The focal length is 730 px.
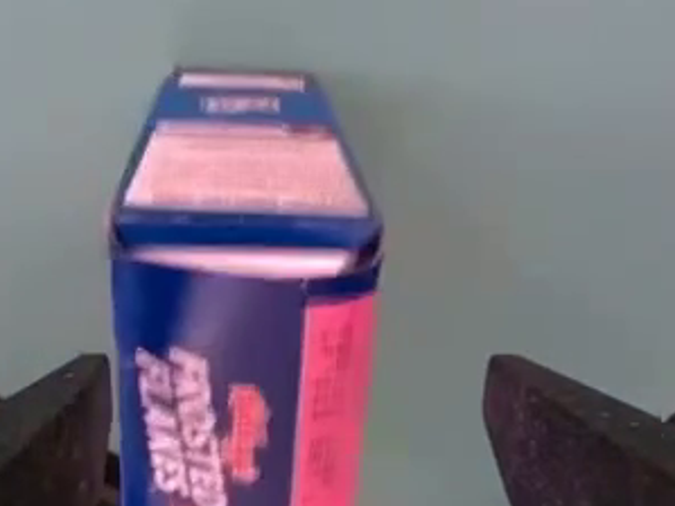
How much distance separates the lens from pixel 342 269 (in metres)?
0.103

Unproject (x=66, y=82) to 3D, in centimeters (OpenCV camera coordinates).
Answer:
(-7.4, -4.7, 19.2)

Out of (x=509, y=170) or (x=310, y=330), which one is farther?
(x=509, y=170)

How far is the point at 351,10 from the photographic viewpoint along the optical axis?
198 millimetres

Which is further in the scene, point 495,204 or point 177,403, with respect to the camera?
point 495,204

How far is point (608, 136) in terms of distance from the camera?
0.740 ft

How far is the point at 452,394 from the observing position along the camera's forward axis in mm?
255

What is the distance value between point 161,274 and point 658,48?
0.568ft

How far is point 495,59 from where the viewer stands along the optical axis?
0.689 ft

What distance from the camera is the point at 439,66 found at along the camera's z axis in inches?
8.19

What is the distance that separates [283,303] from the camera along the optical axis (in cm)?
10.3

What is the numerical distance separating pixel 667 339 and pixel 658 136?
7.2cm

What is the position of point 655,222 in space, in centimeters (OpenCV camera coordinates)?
(9.7, -0.9, 24.1)

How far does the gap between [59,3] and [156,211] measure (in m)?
0.111

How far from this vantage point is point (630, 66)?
0.715 ft

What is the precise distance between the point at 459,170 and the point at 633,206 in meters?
0.057

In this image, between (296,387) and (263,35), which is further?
(263,35)

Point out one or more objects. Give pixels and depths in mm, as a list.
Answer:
- blue box (242, 330): 104 mm
